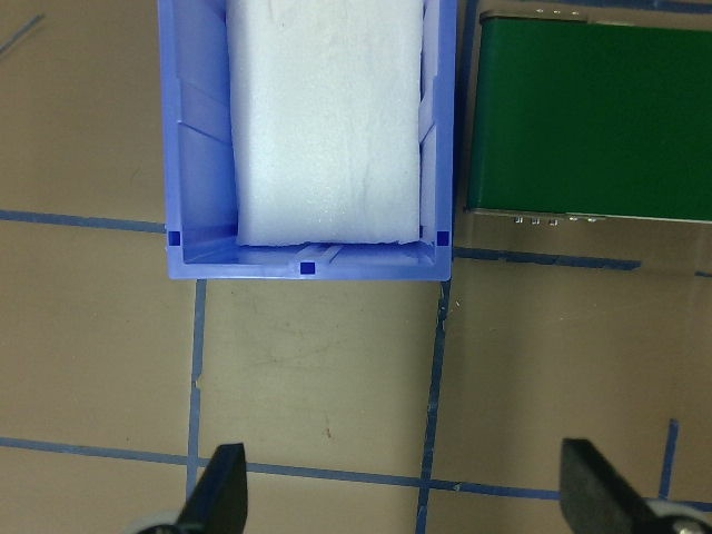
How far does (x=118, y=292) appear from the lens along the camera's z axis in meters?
0.51

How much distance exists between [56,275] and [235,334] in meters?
0.19

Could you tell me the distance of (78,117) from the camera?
1.600 feet

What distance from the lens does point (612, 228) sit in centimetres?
48.6

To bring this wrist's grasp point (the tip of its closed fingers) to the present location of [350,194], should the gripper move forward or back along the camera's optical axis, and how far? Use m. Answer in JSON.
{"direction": "forward", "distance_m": 0.298}

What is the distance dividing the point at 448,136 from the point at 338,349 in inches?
9.52

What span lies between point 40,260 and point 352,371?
0.33 meters

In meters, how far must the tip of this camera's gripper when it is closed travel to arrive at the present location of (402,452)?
0.38

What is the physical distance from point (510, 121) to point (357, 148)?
130 millimetres

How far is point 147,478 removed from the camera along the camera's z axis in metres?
0.53

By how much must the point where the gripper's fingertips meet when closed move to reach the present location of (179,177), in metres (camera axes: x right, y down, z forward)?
(-0.140, -0.121, 0.202)

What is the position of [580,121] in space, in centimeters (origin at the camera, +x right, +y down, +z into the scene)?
(17.4, -11.5, 40.9)

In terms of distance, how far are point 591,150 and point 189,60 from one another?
318mm

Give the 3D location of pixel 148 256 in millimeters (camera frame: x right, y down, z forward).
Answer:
(-207, -9, 502)

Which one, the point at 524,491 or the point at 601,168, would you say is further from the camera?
the point at 524,491

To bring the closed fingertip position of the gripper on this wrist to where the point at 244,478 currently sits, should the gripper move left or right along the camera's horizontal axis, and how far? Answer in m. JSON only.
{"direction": "left", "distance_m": 0.045}

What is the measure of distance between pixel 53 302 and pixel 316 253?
28.5 cm

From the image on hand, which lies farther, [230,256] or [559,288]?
[559,288]

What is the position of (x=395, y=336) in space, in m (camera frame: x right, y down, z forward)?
(0.034, 0.069, 0.505)

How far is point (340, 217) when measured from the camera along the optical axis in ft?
1.51

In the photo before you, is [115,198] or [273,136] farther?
[115,198]

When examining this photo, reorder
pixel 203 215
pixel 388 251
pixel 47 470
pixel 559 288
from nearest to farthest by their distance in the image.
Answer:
1. pixel 203 215
2. pixel 388 251
3. pixel 559 288
4. pixel 47 470

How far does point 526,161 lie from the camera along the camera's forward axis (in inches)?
16.27

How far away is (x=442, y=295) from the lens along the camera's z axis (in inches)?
19.62

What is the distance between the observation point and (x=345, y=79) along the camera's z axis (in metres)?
0.45

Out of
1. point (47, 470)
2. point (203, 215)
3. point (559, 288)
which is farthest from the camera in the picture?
point (47, 470)

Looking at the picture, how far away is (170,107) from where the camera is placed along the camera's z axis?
1.180ft
